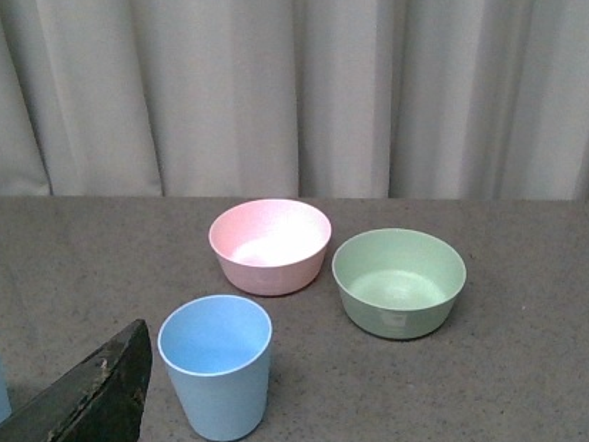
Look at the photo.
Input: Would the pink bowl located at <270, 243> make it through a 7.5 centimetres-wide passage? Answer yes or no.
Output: no
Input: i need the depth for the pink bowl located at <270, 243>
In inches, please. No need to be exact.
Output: Somewhere near 24 inches.
